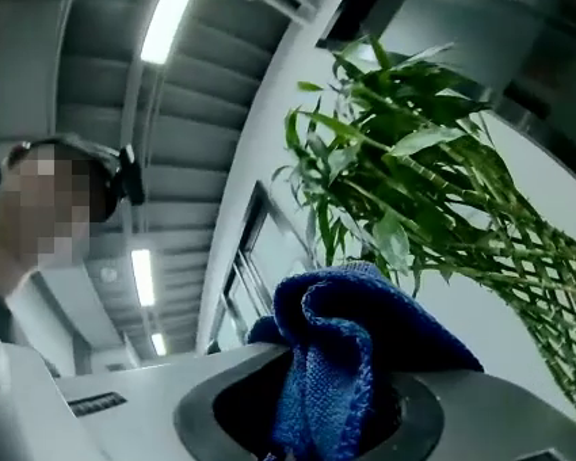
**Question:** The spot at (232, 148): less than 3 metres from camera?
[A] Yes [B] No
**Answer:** A

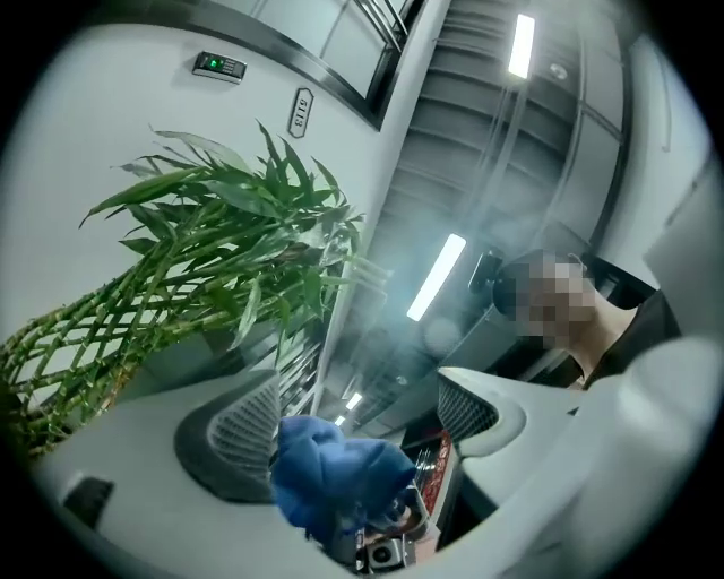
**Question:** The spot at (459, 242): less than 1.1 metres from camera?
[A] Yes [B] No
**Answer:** B

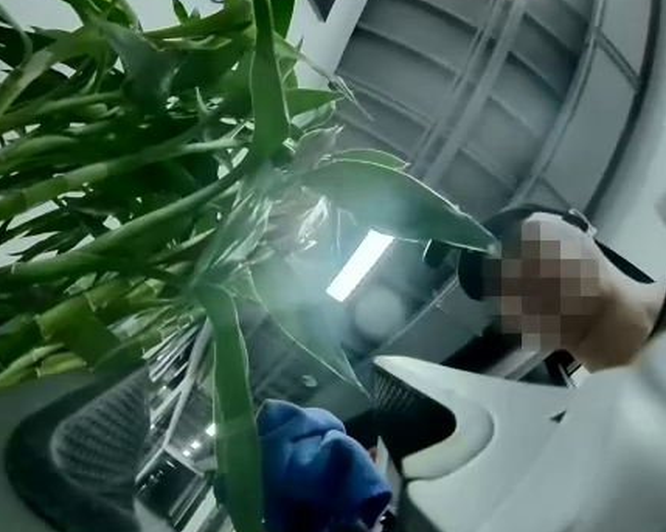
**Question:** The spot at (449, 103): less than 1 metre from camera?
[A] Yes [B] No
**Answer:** B

